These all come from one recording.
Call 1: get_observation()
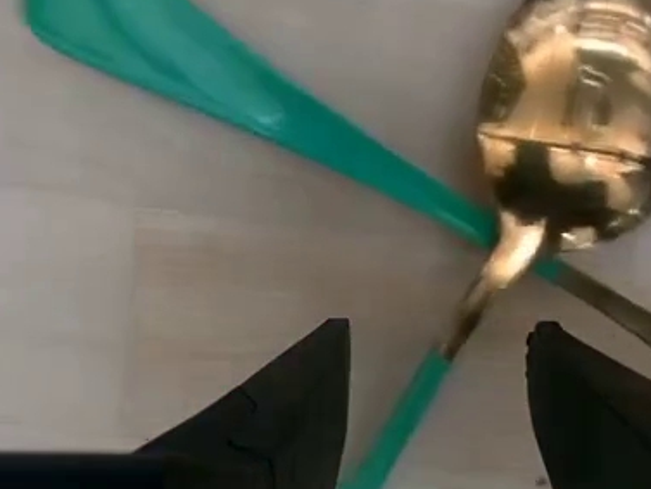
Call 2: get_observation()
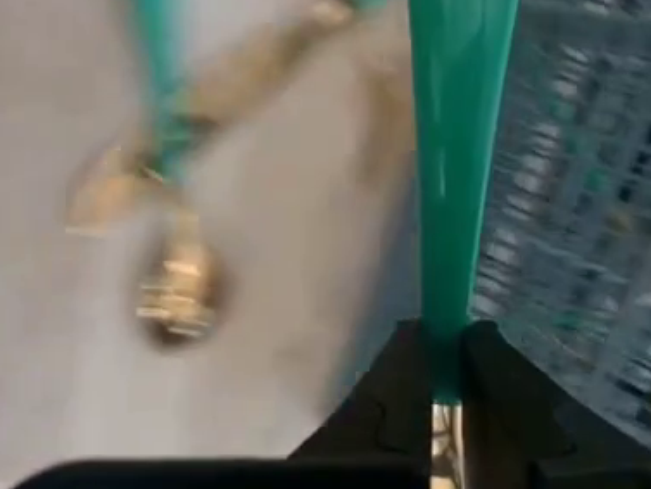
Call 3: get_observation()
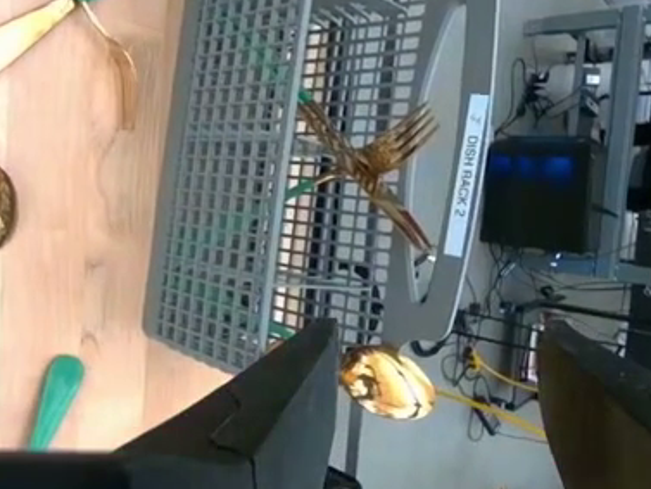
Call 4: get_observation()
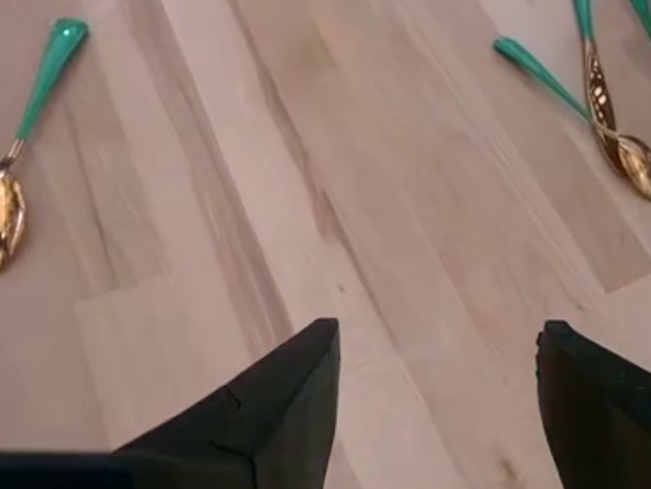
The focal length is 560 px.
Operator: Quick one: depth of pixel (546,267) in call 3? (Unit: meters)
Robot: Depth: 2.512 m.
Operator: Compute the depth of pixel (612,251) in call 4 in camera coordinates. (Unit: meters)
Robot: Approximately 0.341 m.
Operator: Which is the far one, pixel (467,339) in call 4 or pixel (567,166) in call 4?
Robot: Pixel (567,166) in call 4, by depth.
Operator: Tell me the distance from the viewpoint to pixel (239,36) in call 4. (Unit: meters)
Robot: Its depth is about 0.374 m.
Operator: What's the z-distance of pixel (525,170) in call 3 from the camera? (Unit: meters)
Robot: Its depth is about 2.278 m.
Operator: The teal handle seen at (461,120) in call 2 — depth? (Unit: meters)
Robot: It's 0.078 m away.
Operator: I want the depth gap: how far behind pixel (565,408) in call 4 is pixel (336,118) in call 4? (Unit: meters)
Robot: Pixel (336,118) in call 4 sits 0.269 m further back.
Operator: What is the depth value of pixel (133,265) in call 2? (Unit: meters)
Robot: Approximately 0.210 m.
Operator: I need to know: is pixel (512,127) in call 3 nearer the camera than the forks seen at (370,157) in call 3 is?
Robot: no
